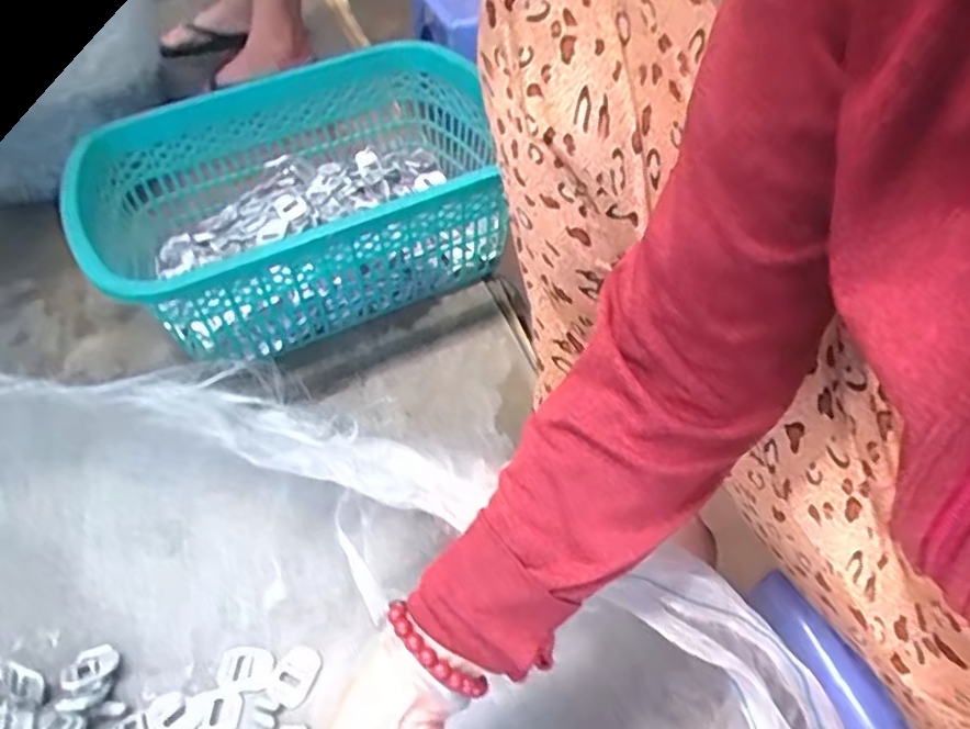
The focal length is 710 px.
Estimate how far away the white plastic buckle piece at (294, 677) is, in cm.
52.3
